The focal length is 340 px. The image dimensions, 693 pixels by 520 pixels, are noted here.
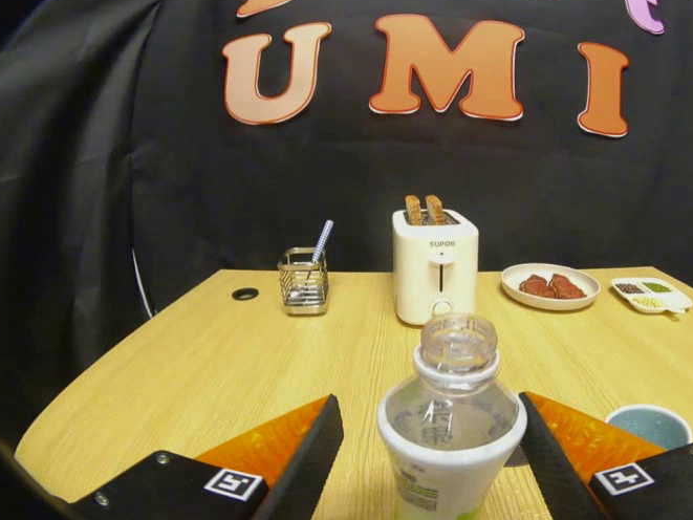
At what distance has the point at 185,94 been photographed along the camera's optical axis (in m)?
0.665

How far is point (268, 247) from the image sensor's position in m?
0.756

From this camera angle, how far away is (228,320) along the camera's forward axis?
50.4cm

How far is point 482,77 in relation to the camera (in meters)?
0.571

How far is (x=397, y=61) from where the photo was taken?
1.925 ft

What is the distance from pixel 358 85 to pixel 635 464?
0.738 m

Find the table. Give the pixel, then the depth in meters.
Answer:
[220, 360], 0.400 meters

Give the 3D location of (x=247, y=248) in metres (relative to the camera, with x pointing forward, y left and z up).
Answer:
(0.766, 0.227, 0.028)

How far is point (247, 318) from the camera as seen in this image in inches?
19.95

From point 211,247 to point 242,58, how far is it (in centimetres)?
50.3

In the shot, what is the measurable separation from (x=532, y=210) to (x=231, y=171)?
0.663 metres

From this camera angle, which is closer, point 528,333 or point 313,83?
point 528,333

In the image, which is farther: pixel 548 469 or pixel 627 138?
pixel 627 138

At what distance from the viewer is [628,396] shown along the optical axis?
24.0 centimetres

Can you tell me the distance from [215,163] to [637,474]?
823 millimetres

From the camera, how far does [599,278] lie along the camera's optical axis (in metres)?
0.556

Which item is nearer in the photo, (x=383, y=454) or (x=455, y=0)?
(x=383, y=454)

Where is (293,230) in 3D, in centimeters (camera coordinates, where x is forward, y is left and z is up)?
(73.3, 11.7, 7.2)
